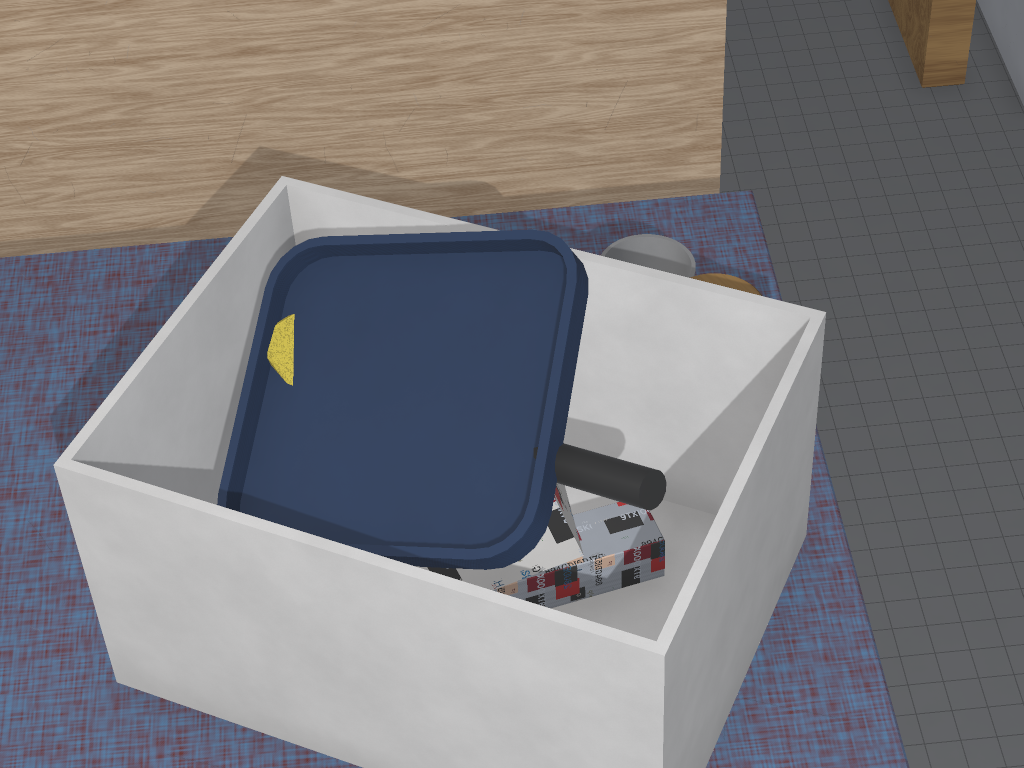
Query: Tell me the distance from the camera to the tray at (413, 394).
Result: 1.32 m
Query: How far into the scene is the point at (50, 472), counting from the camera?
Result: 1.56 m
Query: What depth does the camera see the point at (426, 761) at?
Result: 1.32 m
